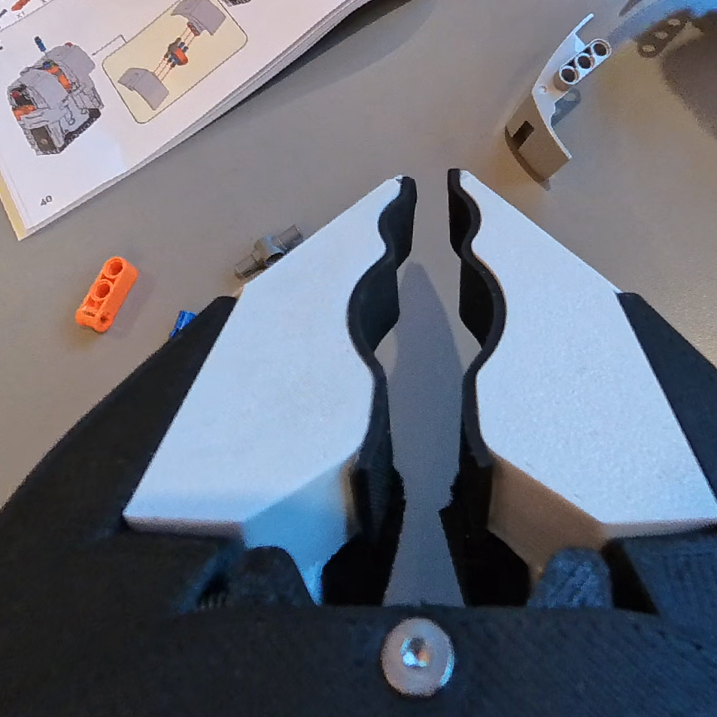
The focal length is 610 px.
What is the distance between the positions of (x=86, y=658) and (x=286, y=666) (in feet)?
0.063

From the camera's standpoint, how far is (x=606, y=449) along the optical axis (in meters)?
0.072

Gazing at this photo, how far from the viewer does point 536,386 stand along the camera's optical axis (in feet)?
0.262

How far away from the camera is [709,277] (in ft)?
0.559

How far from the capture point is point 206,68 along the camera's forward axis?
0.220 m

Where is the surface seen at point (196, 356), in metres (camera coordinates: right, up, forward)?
(-0.022, 0.002, 0.090)

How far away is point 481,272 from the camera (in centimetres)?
9.8

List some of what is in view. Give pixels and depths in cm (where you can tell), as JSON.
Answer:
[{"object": "orange connector", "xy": [105, 294], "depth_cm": 20.9}, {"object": "grey pin", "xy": [265, 251]}]

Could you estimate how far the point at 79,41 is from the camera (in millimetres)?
242

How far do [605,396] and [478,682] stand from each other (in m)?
0.038

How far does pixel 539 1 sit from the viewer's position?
0.206m

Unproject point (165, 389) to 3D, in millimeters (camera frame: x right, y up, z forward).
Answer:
(-24, -3, 86)

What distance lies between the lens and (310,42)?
0.695ft
